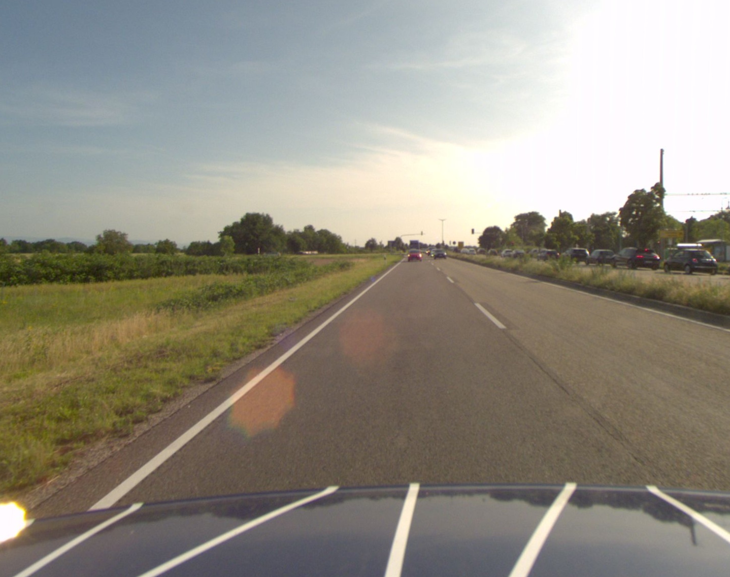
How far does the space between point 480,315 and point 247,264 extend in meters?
31.4

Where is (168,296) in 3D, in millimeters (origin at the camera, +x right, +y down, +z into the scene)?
(-8473, 263, 21583)

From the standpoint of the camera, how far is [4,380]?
8659 mm

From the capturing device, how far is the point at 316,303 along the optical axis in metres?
14.1

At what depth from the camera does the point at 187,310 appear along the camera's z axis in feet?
56.1

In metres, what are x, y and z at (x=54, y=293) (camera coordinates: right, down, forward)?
(-15.91, 0.14, 26.20)

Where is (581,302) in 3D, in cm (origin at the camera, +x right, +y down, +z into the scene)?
(625, 40, 1263)

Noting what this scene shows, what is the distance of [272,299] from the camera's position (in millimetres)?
18308

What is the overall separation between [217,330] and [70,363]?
8.82 ft

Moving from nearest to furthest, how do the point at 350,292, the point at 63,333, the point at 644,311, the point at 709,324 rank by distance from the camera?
the point at 709,324, the point at 644,311, the point at 63,333, the point at 350,292

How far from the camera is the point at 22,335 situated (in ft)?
47.9

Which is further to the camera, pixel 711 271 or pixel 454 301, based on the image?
pixel 711 271

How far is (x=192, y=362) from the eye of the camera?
7.79 metres

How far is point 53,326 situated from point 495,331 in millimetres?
14729

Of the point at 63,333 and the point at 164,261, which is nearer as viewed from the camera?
the point at 63,333

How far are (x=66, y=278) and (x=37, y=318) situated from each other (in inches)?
672

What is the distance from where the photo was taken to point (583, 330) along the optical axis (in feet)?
28.1

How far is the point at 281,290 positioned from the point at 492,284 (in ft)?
34.5

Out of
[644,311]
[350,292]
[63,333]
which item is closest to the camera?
[644,311]

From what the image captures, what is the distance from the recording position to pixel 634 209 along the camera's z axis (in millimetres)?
38373

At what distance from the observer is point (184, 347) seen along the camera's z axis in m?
9.05

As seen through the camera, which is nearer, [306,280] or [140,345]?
[140,345]

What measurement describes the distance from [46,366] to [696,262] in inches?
1155
